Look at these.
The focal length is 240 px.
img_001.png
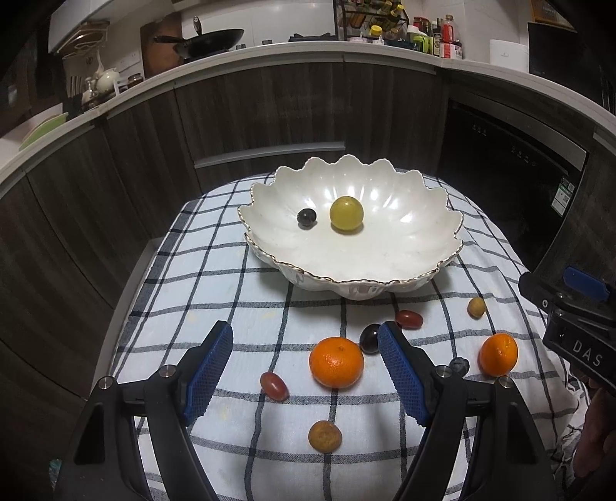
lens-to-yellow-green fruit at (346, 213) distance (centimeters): 30.5
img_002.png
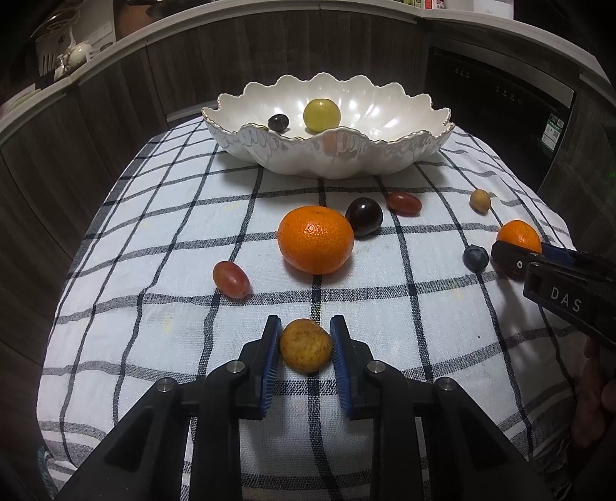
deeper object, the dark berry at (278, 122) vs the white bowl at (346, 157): dark berry
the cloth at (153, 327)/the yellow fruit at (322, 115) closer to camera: cloth
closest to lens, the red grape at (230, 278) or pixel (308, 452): pixel (308, 452)
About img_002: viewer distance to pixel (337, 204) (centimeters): 19.3
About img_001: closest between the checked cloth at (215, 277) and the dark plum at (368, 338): dark plum
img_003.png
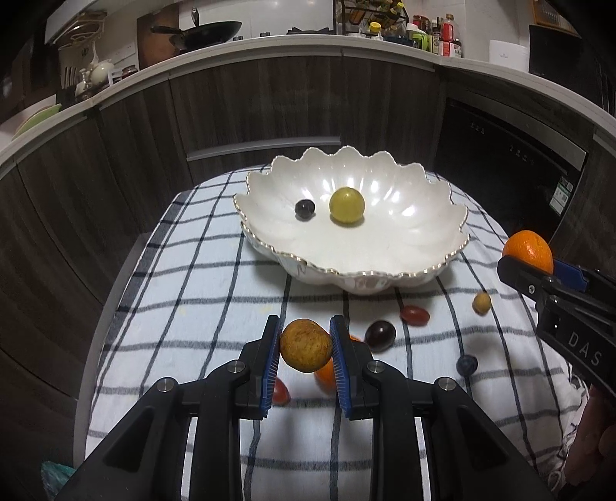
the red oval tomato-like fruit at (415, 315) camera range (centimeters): 20.5
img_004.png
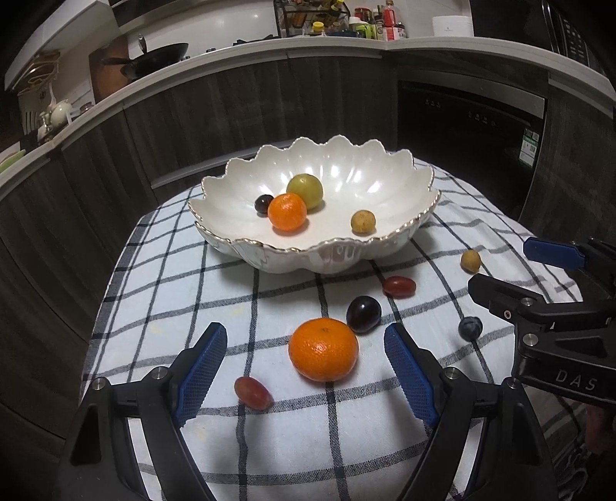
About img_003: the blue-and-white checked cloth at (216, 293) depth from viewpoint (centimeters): 24.3
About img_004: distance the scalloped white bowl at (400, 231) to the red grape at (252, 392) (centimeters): 15.0
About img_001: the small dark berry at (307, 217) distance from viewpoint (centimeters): 32.5
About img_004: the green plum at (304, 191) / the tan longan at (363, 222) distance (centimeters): 8.2
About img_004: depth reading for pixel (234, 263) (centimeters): 25.1
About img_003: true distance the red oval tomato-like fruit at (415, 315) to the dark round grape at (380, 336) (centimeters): 4.7
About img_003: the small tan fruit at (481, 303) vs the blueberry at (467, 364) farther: small tan fruit
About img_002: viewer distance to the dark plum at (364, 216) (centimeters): 15.7
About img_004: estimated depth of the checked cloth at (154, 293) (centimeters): 22.7
